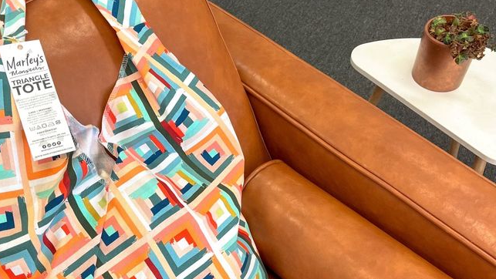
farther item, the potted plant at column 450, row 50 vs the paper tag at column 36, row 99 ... The potted plant.
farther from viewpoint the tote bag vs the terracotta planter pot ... The terracotta planter pot.
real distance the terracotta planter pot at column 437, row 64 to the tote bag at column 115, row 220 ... 0.6 m.
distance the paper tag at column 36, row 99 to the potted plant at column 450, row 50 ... 0.7 m.
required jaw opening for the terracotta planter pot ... 0.1 m.
